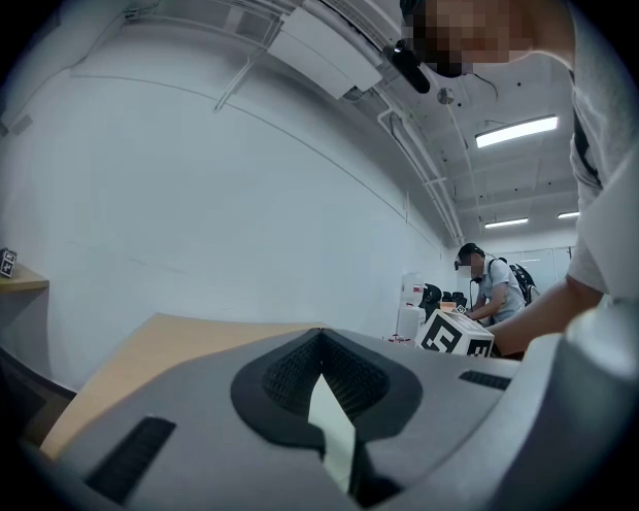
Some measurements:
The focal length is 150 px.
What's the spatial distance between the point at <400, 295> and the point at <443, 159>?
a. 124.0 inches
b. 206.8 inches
a
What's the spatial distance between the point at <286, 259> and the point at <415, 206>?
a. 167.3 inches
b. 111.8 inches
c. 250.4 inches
b
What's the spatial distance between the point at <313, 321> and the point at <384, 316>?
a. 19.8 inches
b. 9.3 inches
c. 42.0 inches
c
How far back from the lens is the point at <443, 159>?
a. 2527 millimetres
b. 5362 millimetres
a
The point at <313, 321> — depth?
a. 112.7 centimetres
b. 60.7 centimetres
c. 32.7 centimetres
a
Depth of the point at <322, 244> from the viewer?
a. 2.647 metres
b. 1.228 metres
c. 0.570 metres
b
